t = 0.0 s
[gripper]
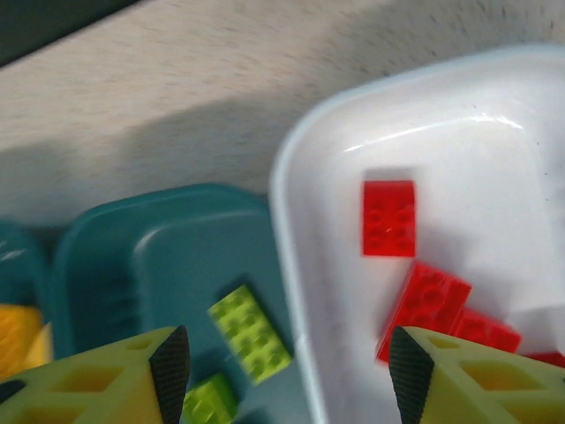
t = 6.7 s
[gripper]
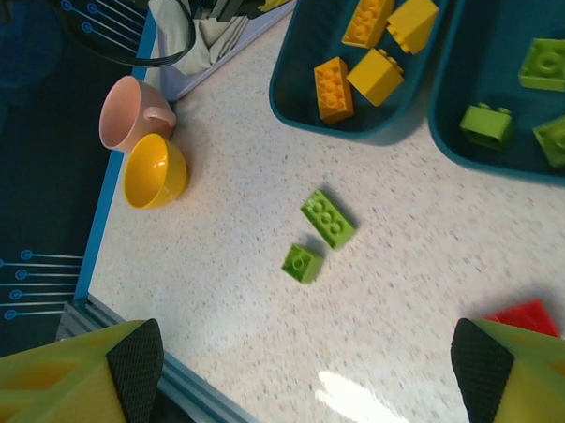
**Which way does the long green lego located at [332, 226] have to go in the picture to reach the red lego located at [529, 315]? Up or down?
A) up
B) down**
B

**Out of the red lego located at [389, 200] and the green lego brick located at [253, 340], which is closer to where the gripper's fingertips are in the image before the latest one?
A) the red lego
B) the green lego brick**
A

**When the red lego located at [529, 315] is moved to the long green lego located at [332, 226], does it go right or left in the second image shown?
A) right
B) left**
B

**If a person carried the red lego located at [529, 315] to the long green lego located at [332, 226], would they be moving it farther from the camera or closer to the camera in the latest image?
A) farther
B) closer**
A

